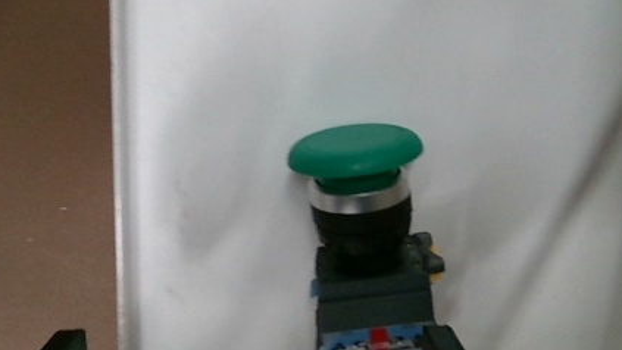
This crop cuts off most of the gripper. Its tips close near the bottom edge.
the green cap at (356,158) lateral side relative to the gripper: right
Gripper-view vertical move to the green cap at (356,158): up
